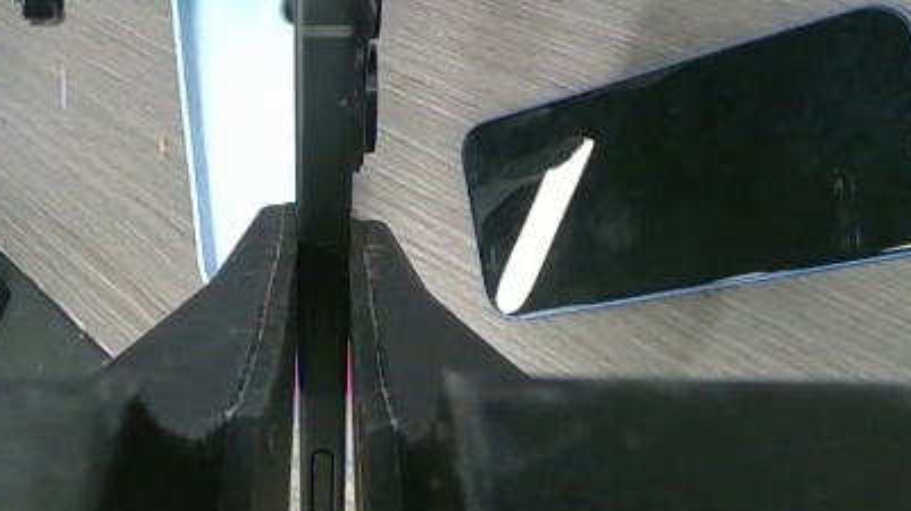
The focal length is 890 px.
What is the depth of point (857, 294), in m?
0.250
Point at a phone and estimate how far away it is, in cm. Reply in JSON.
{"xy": [794, 151], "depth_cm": 25.7}
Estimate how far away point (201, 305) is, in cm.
9.8
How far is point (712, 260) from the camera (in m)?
0.267
